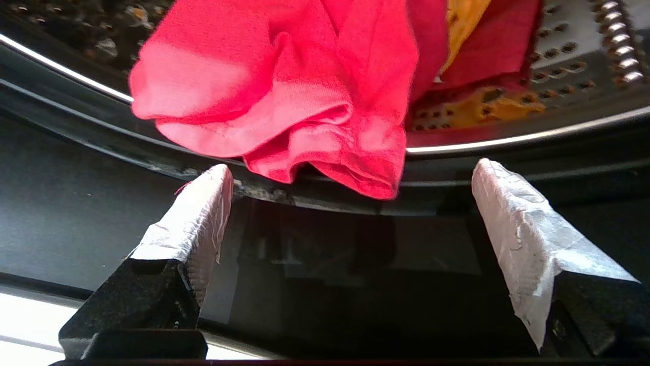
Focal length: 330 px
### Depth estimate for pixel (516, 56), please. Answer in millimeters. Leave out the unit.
236

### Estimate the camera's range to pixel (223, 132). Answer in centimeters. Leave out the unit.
14.0

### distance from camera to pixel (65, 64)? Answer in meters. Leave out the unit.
0.158

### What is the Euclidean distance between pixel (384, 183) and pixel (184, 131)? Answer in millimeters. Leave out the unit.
88

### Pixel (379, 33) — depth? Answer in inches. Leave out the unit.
4.9

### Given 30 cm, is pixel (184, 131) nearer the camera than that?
Yes

